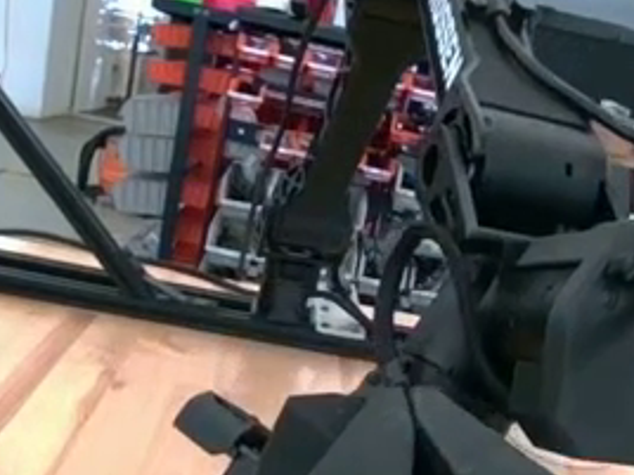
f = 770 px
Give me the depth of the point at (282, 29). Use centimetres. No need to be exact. 215 centimetres
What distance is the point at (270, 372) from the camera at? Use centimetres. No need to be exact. 63 centimetres
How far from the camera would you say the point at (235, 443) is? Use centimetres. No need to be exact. 31 centimetres
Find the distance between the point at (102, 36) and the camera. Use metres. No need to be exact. 4.60 metres
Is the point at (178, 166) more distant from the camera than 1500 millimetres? yes
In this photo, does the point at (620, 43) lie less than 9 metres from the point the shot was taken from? yes
